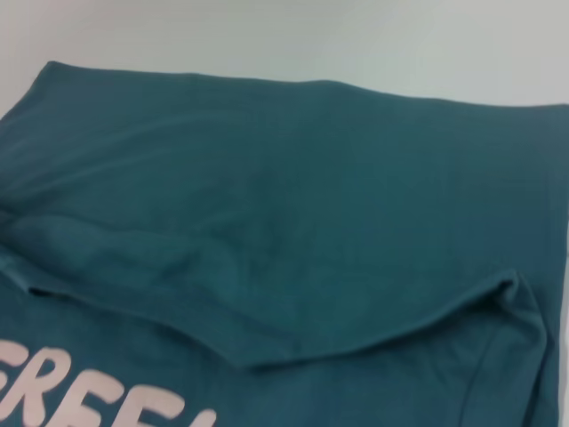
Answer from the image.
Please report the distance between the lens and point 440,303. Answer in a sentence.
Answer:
The depth of point 440,303 is 32.5 cm.
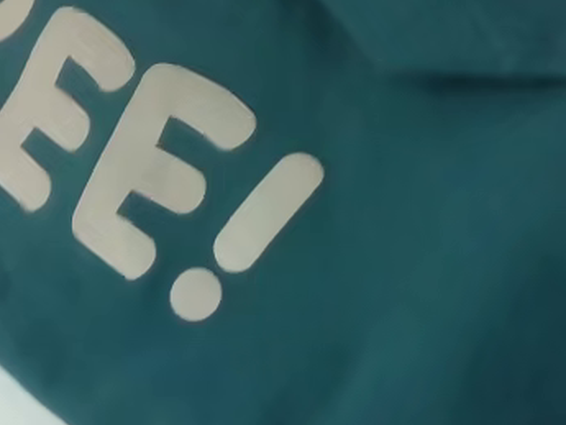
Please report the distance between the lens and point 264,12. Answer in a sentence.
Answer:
The depth of point 264,12 is 25.3 cm.
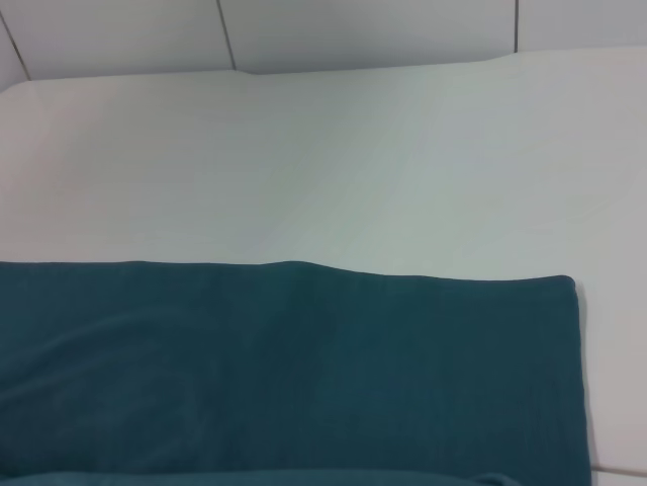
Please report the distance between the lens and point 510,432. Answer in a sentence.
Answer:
The depth of point 510,432 is 33.0 cm.
